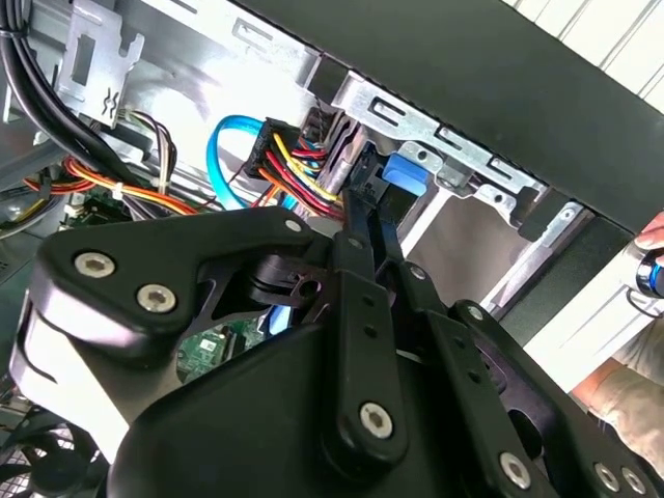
(1) Does the gap between the lens and the spot at pixel 597,78 exceed 80 mm?
Solution: yes
(2) Length of the straight line joining the spot at pixel 440,453 and the spot at pixel 190,460?
Solution: 43 mm
(3) Please report the distance between the lens and the spot at pixel 624,38.
Solution: 282 mm
(4) How far apart, point to point, are the spot at pixel 637,429 and the spot at pixel 425,407?
Solution: 636 mm
